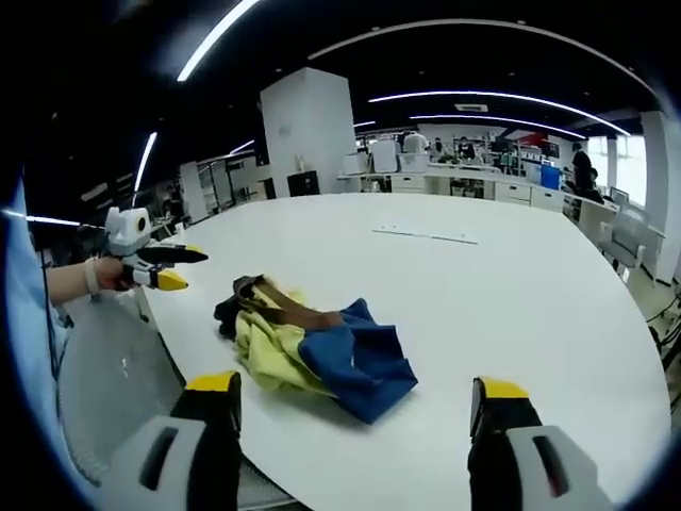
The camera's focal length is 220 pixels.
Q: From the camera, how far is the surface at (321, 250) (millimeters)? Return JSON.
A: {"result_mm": 546}
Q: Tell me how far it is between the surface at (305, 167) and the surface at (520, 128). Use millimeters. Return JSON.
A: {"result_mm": 6119}
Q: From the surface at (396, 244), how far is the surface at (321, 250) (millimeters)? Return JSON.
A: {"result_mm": 182}
